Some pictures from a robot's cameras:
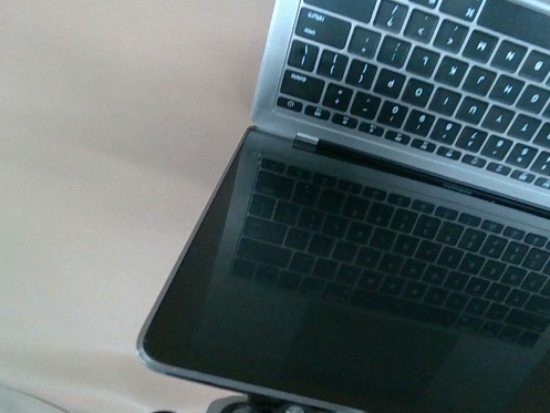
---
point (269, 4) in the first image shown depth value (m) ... 0.256
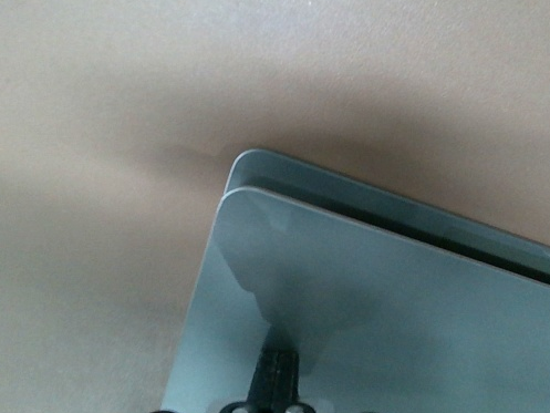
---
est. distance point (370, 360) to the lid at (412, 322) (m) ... 0.024
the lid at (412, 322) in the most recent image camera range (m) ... 0.161
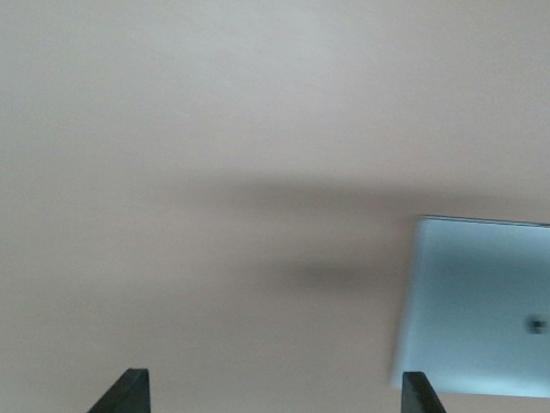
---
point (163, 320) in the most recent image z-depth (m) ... 0.478
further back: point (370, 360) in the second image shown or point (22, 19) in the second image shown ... point (370, 360) in the second image shown
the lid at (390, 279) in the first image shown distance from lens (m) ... 0.201
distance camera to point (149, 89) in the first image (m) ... 0.292
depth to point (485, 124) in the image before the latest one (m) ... 0.148
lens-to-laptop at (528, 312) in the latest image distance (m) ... 0.454
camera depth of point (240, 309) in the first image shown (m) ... 0.163
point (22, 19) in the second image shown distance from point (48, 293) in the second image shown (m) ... 0.105
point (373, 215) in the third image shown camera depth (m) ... 0.442
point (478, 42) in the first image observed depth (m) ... 0.247
